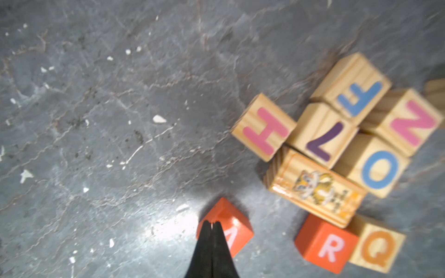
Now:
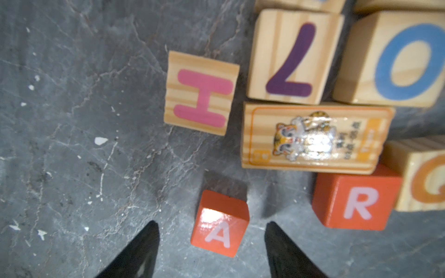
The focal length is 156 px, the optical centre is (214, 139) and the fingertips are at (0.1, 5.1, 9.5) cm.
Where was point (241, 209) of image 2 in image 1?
[247, 223]
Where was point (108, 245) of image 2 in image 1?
[96, 216]
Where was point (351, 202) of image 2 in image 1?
[326, 245]
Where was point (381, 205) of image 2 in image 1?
[343, 254]
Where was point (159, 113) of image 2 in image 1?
[219, 123]
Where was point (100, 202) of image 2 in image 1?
[120, 169]
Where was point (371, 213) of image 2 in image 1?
[335, 258]
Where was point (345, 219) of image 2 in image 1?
[318, 257]
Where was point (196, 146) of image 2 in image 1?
[234, 160]
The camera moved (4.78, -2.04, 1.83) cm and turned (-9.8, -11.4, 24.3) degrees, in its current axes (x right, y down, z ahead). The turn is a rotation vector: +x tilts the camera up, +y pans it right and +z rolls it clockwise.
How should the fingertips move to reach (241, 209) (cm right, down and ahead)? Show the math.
Same point in image 1: (247, 223)
Lens distortion: small
Without the rotation = (247, 223) rotated by (9.8, 11.4, -24.3) degrees = (305, 170)
Parallax in x = 305 - 241 = 64 px
Pixels from centre = 305 - 214 = 91 px
Depth = (focal length * move right - pixels from centre * move ahead) / parallax = (156 * 4.78 - 91 * 1.83) / 64 = (745.68 - 166.53) / 64 = 579.15 / 64 = 9.0 cm
Right of the camera ≈ 1.6 cm
Down from the camera ≈ 3.8 cm
Offset = (right, down, depth) - fingertips = (1.6, 3.8, 9.0) - (0.1, 5.1, 9.5) = (1.5, -1.3, -0.5) cm
If I closed now, would that point be between the fingertips? maybe
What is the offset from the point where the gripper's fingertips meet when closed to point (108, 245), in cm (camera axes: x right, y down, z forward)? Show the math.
Same point in image 1: (96, 216)
Lens distortion: small
Without the rotation = (96, 216) rotated by (9.8, 11.4, -24.3) degrees = (174, 208)
Parallax in x = 174 - 108 = 66 px
Pixels from centre = 174 - 214 = -40 px
Depth = (focal length * move right - pixels from centre * move ahead) / parallax = (156 * 4.78 - (-40) * 1.83) / 66 = (745.68 - (-73.2)) / 66 = 818.88 / 66 = 12.4 cm
Right of the camera ≈ -8.4 cm
Down from the camera ≈ 8.0 cm
Offset = (right, down, depth) - fingertips = (-8.4, 8.0, 12.4) - (0.1, 5.1, 9.5) = (-8.5, 2.9, 2.9) cm
If I closed now, would that point be between the fingertips? no
